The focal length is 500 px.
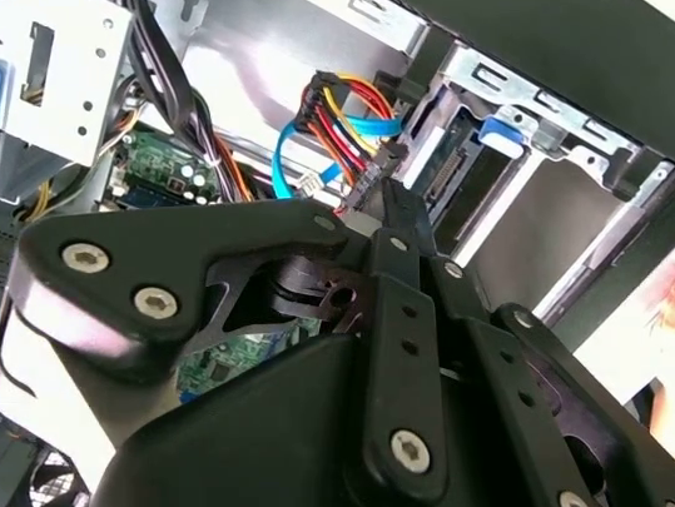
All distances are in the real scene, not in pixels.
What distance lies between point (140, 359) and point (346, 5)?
5.07 inches

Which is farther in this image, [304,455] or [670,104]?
[670,104]

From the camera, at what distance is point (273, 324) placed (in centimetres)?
11.1

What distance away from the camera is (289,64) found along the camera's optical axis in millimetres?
324

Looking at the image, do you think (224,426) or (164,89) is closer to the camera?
(224,426)

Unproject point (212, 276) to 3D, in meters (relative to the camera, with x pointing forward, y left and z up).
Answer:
(0.090, 0.022, -0.004)

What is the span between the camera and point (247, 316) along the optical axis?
107mm

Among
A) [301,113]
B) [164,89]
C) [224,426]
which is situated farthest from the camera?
[164,89]

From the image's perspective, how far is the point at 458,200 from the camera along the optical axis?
0.207 m

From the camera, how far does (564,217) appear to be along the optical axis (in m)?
0.257

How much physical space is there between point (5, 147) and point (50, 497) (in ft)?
0.901

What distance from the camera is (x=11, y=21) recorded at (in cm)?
16.3

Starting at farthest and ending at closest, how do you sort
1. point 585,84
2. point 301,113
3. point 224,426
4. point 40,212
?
point 40,212, point 301,113, point 585,84, point 224,426

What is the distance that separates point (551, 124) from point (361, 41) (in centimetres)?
17.0

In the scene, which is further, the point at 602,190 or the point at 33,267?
the point at 602,190

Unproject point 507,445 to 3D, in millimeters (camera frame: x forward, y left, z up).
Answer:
(75, -26, -29)

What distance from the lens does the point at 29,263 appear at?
6.8 centimetres

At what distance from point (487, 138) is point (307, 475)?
15.1 cm

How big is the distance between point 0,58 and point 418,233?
15.3 centimetres

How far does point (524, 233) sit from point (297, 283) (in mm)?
217

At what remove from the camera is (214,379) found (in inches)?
17.85

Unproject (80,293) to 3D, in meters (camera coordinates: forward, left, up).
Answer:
(0.067, 0.034, -0.005)

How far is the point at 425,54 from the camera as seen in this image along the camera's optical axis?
160 millimetres
